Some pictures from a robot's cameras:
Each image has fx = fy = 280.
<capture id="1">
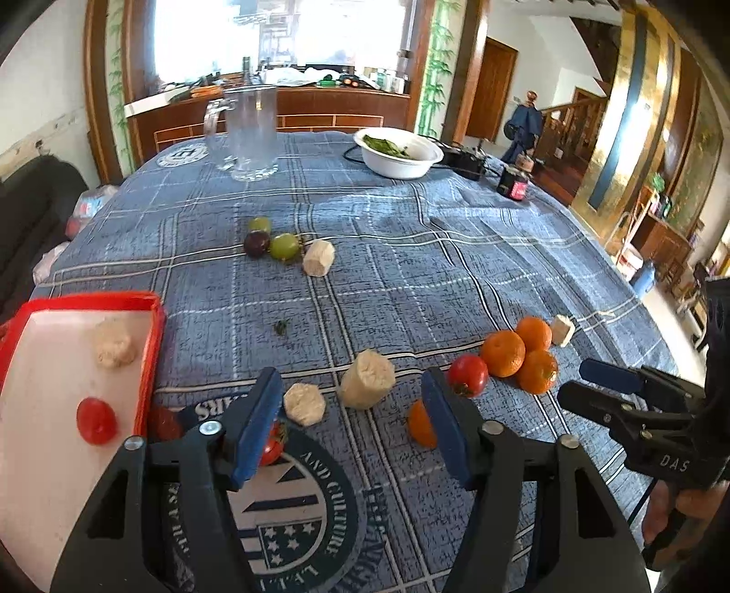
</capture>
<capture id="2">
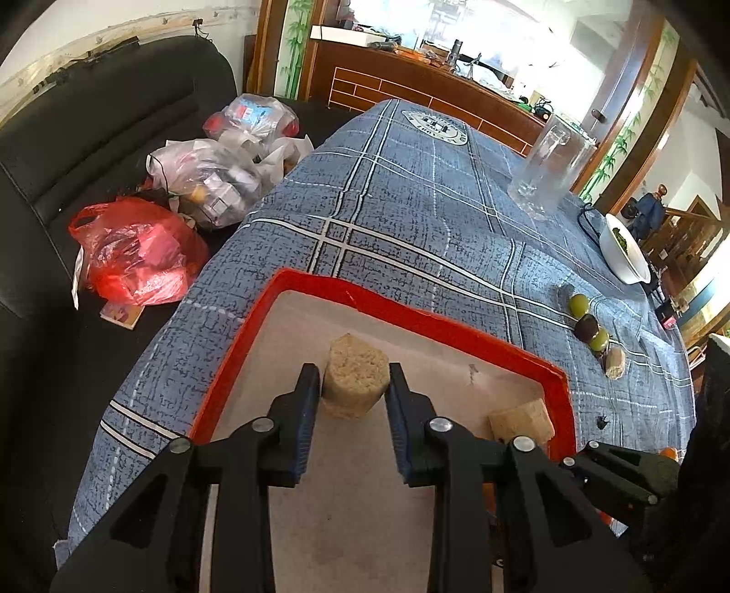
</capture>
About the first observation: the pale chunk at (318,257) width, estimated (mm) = 26
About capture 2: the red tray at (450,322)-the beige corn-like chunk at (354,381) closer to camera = beige corn-like chunk
